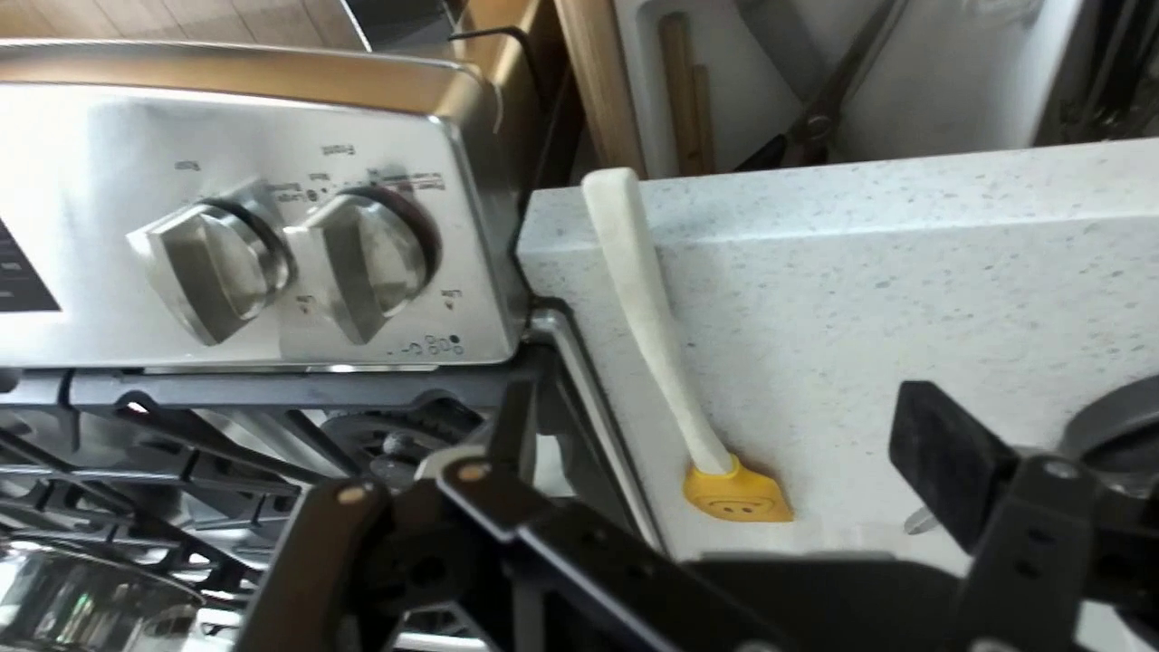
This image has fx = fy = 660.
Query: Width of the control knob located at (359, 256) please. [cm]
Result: Approximately 4.9 centimeters.
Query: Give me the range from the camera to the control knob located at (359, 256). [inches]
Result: About 9.7 inches.
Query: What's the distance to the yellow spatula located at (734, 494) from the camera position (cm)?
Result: 40.4 centimeters.
